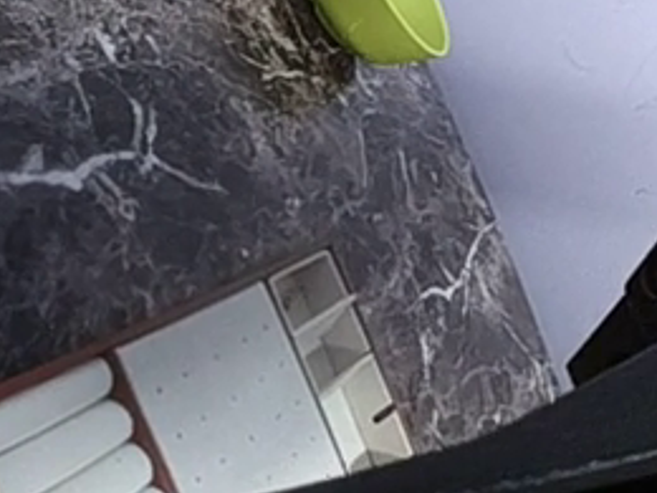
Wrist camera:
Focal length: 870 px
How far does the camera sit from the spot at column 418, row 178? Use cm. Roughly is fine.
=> 55
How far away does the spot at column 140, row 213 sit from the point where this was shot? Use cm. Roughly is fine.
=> 30
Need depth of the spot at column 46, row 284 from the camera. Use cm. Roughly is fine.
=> 25
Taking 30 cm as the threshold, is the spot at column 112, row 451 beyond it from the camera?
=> No.
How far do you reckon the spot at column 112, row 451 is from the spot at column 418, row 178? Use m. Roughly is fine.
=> 0.36
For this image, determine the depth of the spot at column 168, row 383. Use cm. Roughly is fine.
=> 25
